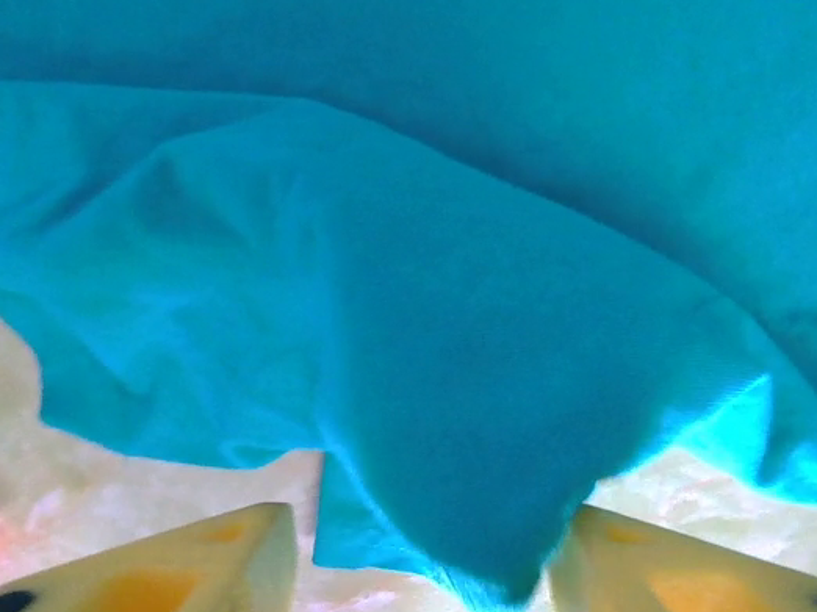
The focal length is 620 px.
Q: from the fingertips, is the teal cloth @ x=429, y=273 under 4.1 inches away
A. Yes
B. No
A: A. Yes
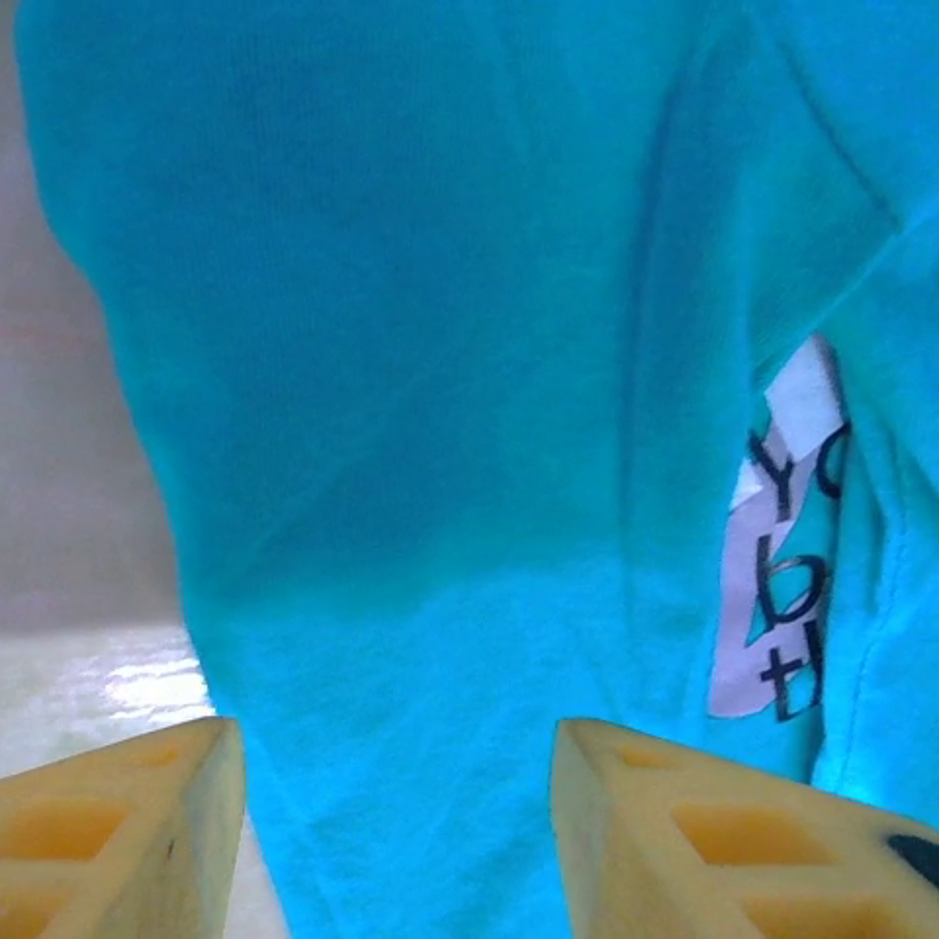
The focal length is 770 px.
Q: from the fingertips, is the white printed label @ x=779, y=568 under 4 inches away
A. Yes
B. No
A: A. Yes
